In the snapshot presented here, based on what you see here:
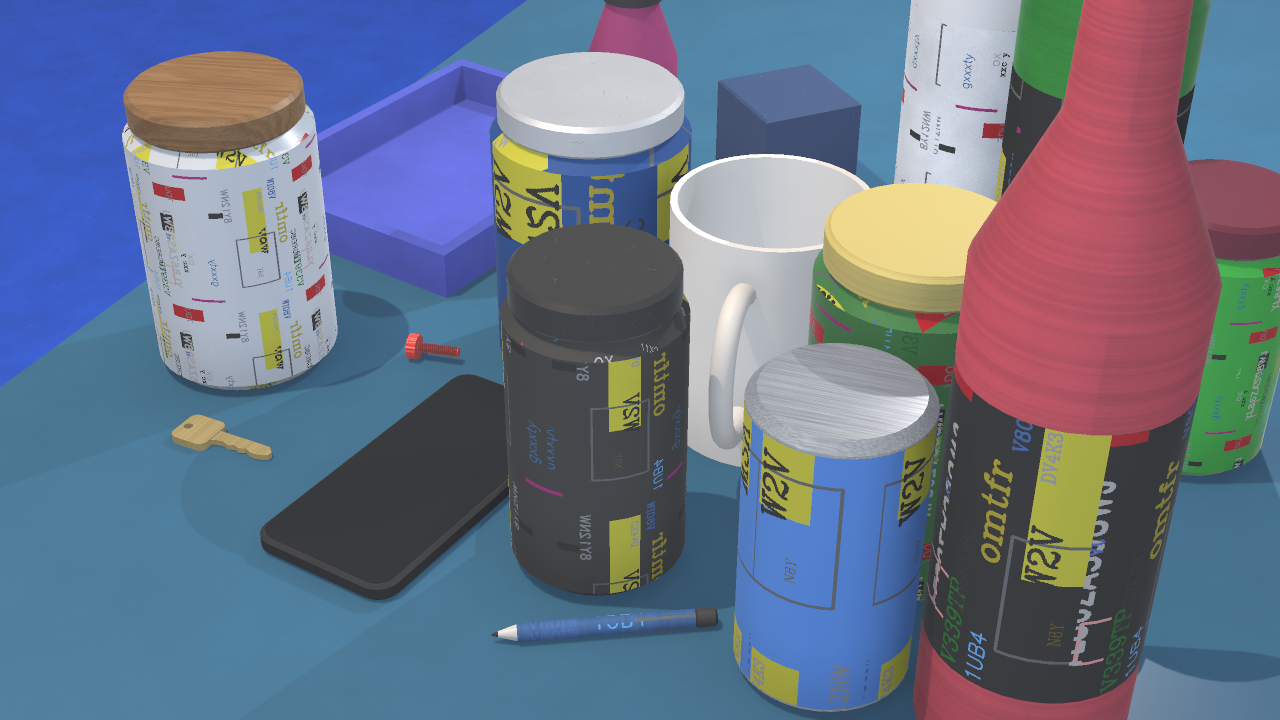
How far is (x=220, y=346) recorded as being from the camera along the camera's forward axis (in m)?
0.78

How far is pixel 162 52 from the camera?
8.966 ft

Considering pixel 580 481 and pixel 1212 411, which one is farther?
pixel 1212 411

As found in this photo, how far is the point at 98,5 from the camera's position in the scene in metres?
2.89

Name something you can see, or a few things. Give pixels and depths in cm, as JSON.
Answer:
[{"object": "jar", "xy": [231, 218], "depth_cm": 74.8}, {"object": "pen", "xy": [610, 625], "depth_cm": 66.2}]

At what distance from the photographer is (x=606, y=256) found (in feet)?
2.10

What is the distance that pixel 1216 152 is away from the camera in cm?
101.1

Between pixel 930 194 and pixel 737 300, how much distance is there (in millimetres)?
89

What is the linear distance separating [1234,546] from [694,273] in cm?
24.7

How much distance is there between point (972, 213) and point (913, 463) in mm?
112

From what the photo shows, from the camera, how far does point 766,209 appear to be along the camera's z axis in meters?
0.78

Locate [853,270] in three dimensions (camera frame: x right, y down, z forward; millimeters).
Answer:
(75, -31, 613)

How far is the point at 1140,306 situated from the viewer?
49.9 cm

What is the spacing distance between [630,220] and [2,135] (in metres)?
1.98

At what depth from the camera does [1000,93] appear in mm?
793

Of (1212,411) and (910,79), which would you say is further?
(910,79)

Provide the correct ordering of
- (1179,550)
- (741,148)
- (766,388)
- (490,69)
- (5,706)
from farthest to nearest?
(490,69)
(741,148)
(1179,550)
(5,706)
(766,388)

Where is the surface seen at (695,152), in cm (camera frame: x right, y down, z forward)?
(3.2, -12.0, 100.8)
